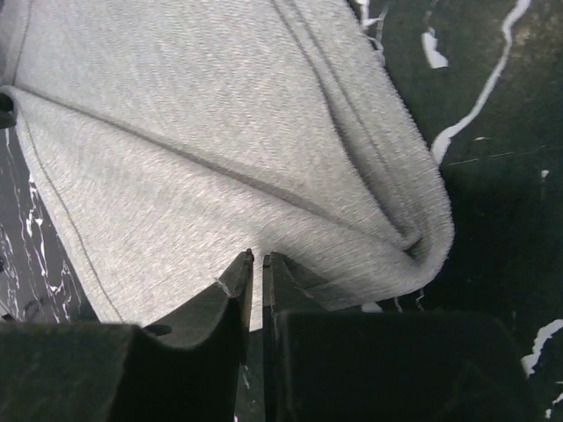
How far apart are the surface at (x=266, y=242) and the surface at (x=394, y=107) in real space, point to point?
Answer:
approx. 7.4 cm
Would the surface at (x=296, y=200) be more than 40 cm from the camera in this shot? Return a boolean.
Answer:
false
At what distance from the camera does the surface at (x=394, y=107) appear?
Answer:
approx. 12.0 cm
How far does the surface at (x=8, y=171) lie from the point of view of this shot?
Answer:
approx. 36.1 cm
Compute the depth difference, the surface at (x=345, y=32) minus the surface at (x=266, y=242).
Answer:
approx. -3.7 cm
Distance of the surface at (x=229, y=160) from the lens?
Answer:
approx. 17.1 cm
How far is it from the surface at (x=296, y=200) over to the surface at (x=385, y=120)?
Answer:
approx. 4.7 cm
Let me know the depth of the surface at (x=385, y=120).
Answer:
approx. 12.2 cm
